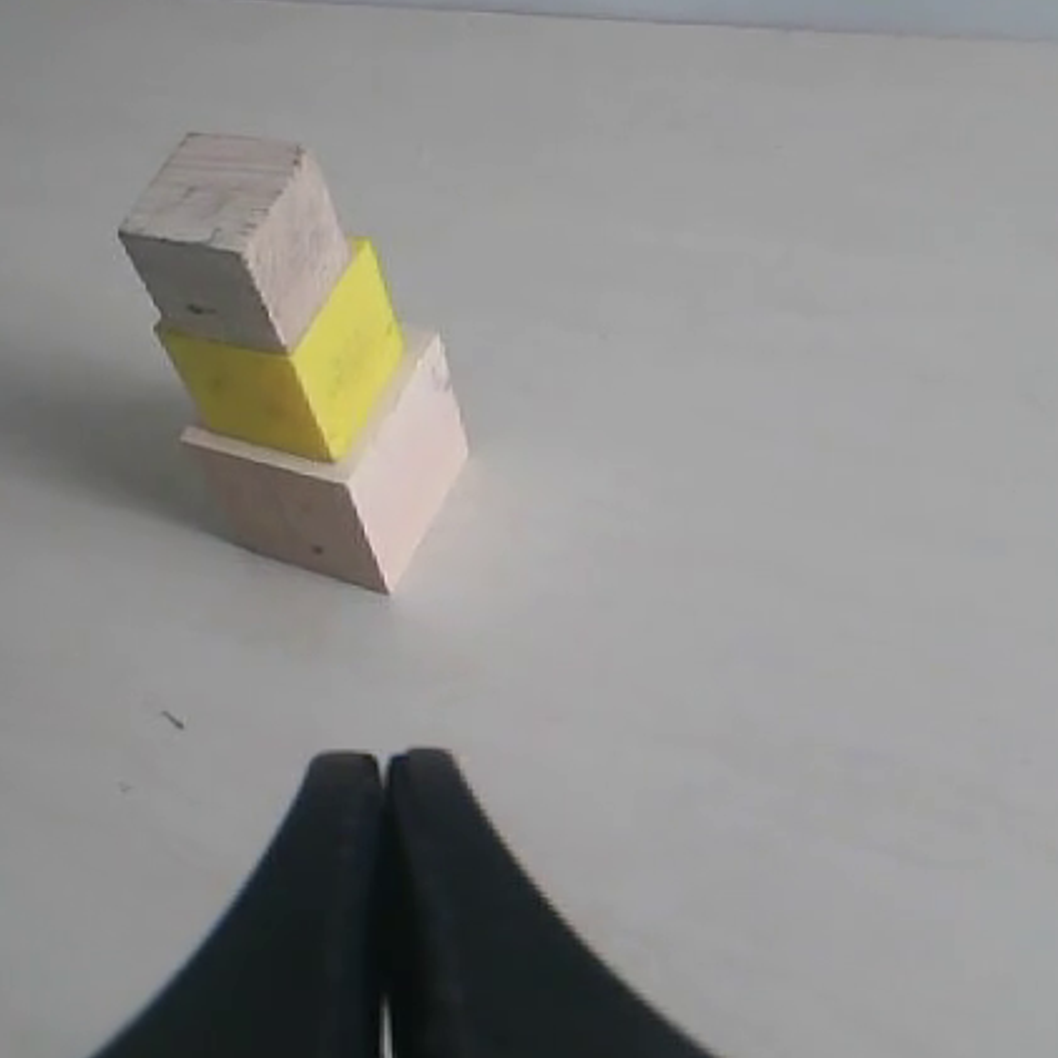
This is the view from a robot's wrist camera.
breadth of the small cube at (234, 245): 0.07m
